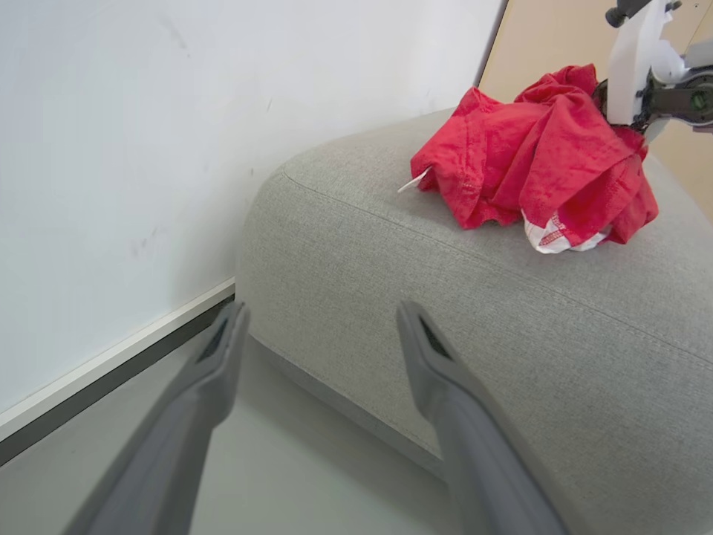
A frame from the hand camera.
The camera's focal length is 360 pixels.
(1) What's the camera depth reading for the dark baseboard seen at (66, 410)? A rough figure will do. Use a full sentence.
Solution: From the viewpoint of this photo, the dark baseboard seen at (66, 410) is 41 cm away.
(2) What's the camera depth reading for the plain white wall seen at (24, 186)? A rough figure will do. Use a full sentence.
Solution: From the viewpoint of this photo, the plain white wall seen at (24, 186) is 29 cm away.
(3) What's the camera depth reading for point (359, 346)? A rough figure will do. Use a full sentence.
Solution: From the viewpoint of this photo, point (359, 346) is 39 cm away.
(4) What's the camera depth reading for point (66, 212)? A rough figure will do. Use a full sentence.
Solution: From the viewpoint of this photo, point (66, 212) is 34 cm away.
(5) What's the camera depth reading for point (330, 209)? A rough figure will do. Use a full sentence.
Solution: From the viewpoint of this photo, point (330, 209) is 39 cm away.
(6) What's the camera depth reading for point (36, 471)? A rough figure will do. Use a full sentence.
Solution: From the viewpoint of this photo, point (36, 471) is 37 cm away.
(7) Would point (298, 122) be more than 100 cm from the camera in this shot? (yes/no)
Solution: No
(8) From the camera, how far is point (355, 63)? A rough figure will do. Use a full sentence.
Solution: The estimated depth of point (355, 63) from the camera is 71 cm.
